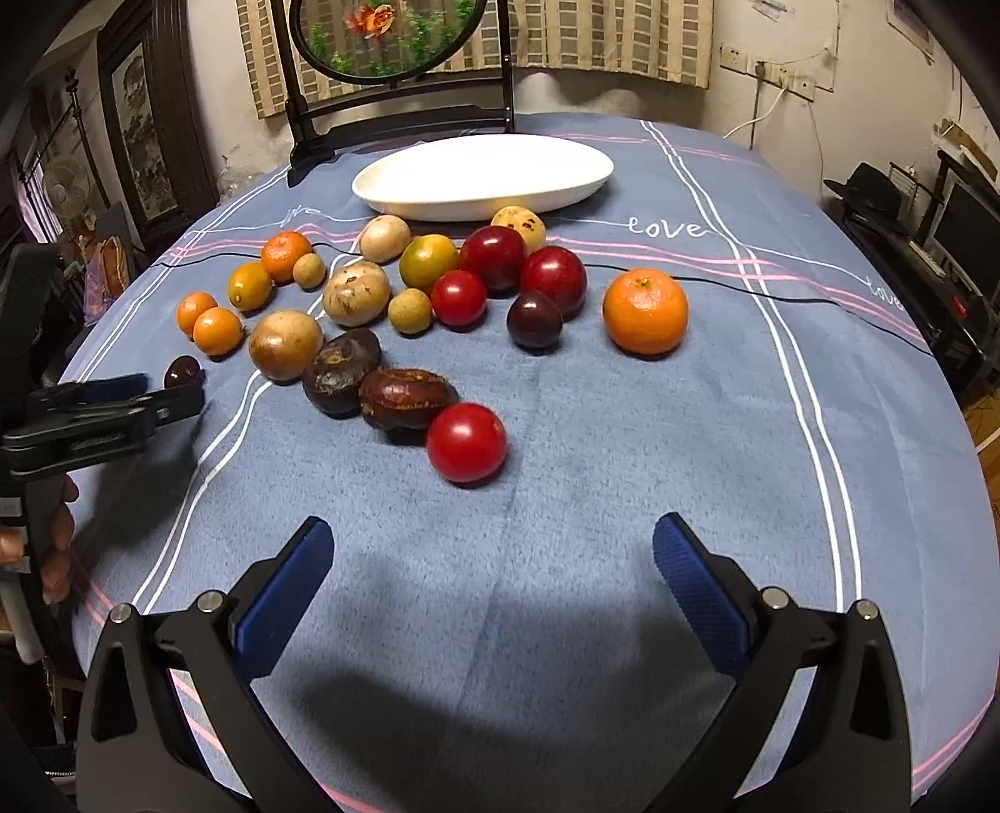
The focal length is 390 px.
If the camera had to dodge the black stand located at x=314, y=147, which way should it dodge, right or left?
Right
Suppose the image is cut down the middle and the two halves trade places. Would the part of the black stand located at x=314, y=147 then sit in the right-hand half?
Yes
